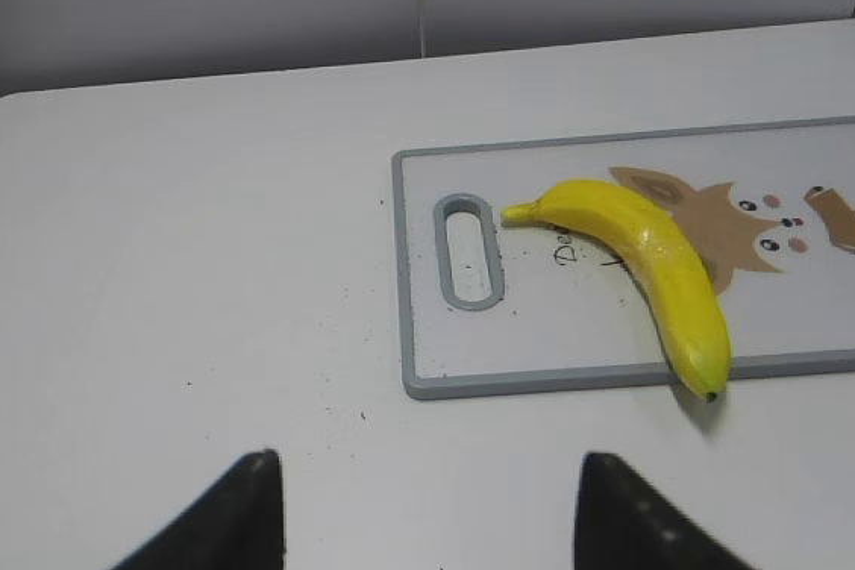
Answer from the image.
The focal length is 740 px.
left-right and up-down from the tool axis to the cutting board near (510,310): Right 5 centimetres; down 9 centimetres
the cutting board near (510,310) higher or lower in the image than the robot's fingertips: Higher
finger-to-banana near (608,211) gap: 39 centimetres
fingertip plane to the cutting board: 33 centimetres
